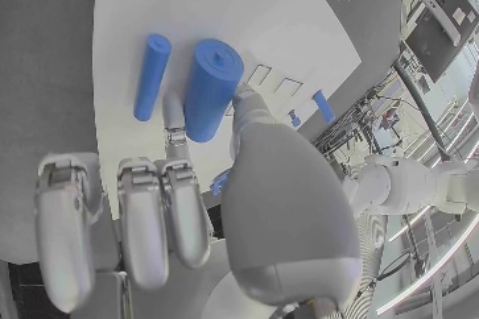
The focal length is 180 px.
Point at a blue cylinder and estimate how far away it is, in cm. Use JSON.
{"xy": [159, 49], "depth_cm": 9.3}
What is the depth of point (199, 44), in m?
0.104
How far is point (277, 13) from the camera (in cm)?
11.8
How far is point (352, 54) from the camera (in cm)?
22.6
